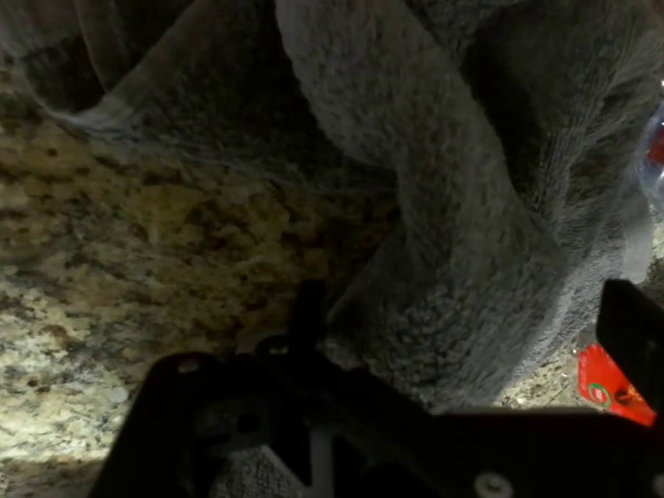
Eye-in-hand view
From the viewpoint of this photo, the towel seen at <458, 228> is 0.14 metres away.
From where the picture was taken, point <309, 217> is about 0.23 metres away.
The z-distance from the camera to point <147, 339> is 0.24 metres.
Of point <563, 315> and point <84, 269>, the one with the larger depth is point <563, 315>.
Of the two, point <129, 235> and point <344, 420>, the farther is point <129, 235>.
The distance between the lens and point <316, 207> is 0.23 metres.
